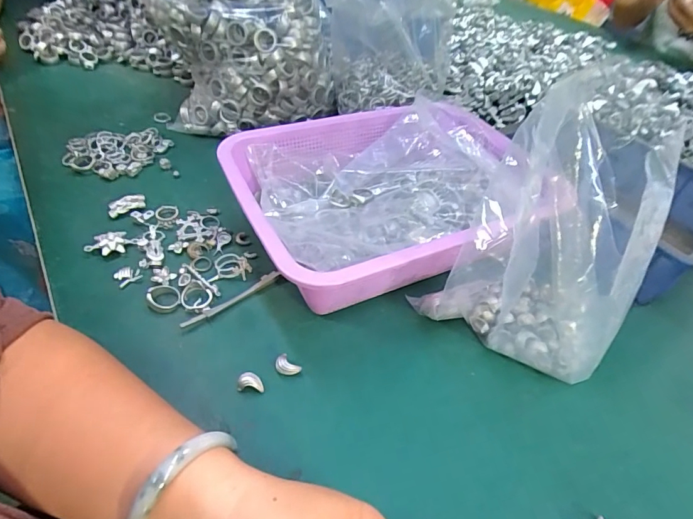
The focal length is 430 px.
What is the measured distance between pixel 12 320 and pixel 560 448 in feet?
1.240

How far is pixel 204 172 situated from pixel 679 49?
1.097m

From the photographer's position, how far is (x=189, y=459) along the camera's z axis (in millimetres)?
216

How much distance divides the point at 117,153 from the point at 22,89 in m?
0.237

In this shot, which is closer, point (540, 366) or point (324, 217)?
point (540, 366)

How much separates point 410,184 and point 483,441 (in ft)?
0.826

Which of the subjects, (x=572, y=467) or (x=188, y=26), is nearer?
(x=572, y=467)

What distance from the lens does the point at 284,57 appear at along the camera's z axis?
48.9 centimetres

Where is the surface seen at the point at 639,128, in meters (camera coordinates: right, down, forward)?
(0.396, -0.178, 0.576)

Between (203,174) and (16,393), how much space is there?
1.049 ft

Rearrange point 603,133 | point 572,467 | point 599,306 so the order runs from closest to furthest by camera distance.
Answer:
point 572,467 < point 599,306 < point 603,133

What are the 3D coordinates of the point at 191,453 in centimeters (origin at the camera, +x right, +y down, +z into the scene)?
(-7.9, 10.0, 21.9)

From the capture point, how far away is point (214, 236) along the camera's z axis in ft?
1.410

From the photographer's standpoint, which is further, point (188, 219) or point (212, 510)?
point (188, 219)

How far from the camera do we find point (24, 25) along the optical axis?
722 millimetres

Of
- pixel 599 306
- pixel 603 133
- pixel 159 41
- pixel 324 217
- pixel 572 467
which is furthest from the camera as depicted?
pixel 159 41

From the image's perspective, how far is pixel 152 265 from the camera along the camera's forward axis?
393mm

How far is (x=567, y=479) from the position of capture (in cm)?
29.6

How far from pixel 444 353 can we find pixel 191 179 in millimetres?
344

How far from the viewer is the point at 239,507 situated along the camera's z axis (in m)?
0.197

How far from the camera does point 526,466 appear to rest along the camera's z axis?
11.90 inches

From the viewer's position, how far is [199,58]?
0.510 m

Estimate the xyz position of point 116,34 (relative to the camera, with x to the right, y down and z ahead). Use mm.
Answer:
(-366, -359, 679)
